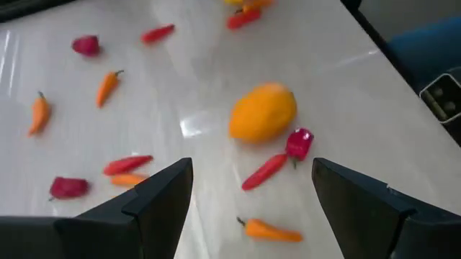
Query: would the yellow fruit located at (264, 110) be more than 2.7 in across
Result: Nope
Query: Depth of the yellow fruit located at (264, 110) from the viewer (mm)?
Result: Approximately 239 mm
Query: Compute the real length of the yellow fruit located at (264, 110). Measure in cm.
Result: Approximately 8.0 cm
